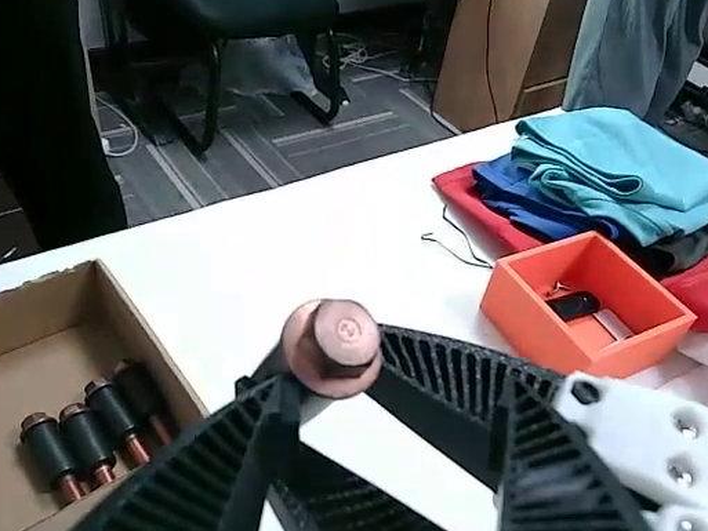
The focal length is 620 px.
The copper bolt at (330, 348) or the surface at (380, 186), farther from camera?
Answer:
surface at (380, 186)
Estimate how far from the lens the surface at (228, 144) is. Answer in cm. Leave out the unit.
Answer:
202.7
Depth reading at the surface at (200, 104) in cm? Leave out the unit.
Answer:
218.5
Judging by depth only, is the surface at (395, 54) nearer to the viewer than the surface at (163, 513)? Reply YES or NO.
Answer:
NO.
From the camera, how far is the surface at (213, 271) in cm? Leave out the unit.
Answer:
48.9
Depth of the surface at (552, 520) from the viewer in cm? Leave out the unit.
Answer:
8.7
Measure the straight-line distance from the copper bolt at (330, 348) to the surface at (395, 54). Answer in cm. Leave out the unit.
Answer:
276.4
